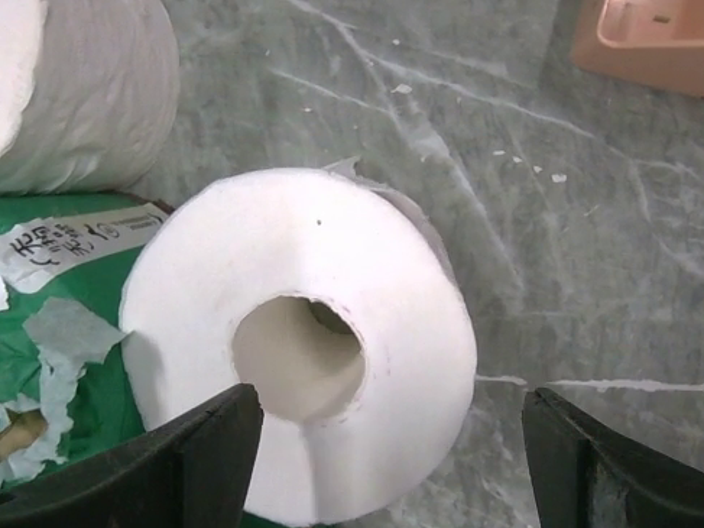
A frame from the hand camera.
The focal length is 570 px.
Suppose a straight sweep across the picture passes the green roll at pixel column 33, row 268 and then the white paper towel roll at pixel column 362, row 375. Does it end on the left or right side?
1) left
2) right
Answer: 2
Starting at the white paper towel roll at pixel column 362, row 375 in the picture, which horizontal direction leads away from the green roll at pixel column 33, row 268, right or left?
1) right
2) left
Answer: 1
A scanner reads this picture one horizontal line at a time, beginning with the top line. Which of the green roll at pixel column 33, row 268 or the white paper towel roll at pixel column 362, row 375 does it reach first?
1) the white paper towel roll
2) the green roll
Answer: 2
